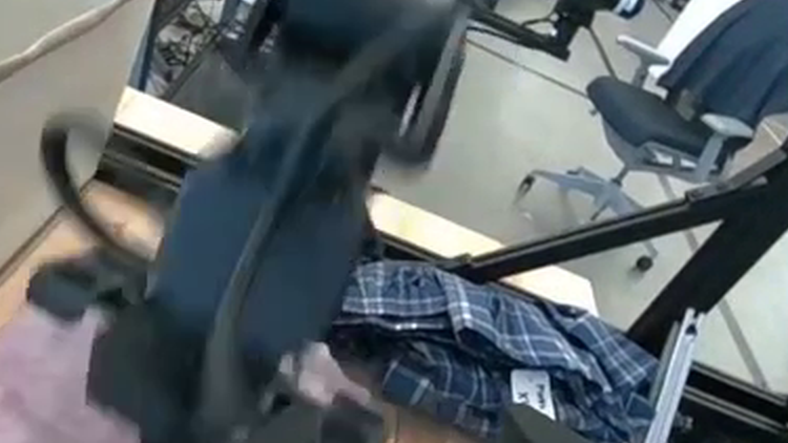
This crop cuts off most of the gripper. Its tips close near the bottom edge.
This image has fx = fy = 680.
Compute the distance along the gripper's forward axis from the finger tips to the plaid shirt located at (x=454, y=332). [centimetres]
Around 37.7 centimetres.
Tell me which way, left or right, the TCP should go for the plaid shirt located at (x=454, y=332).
Right.
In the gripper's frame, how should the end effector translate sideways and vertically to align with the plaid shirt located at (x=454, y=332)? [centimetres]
6.4 centimetres to the right, 12.7 centimetres down.
